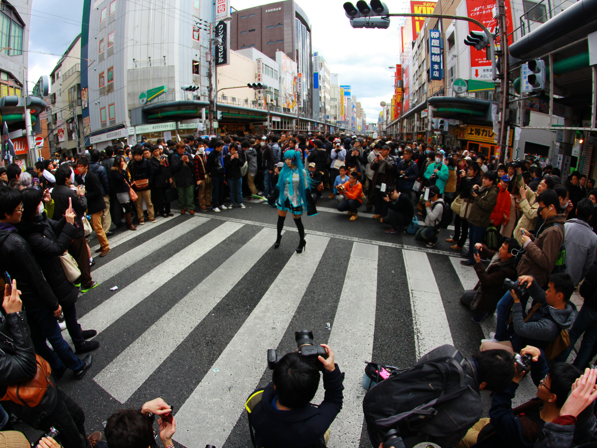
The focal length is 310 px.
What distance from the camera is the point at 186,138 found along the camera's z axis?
980 cm

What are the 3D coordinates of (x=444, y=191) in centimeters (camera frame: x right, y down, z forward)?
(428, -95, 927)

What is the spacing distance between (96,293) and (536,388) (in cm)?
593

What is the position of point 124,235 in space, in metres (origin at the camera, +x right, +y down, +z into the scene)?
(-4.07, 0.26, 7.05)

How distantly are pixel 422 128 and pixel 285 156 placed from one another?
3777 cm

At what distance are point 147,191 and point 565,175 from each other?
13745mm

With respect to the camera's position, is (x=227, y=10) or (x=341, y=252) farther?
(x=227, y=10)

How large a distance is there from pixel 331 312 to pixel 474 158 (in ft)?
32.6

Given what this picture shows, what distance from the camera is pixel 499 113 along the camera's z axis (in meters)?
11.4

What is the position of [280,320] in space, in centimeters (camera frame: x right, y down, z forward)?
(-25, 131, 421)

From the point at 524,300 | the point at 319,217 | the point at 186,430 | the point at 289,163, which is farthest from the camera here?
the point at 319,217

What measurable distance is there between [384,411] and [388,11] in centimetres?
852

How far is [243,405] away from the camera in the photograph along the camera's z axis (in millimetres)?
2951

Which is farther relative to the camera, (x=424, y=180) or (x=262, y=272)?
(x=424, y=180)

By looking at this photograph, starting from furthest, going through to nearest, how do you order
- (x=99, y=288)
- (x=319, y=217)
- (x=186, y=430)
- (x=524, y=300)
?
(x=319, y=217) > (x=99, y=288) > (x=524, y=300) > (x=186, y=430)

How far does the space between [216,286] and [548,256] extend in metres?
4.52

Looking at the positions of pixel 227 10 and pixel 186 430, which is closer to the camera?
pixel 186 430

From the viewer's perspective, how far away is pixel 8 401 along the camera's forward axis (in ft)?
6.26

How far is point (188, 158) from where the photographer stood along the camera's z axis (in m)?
8.13

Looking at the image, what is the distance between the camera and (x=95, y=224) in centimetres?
601

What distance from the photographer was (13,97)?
1597 cm

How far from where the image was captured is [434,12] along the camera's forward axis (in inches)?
1661

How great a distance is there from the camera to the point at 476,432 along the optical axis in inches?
92.2
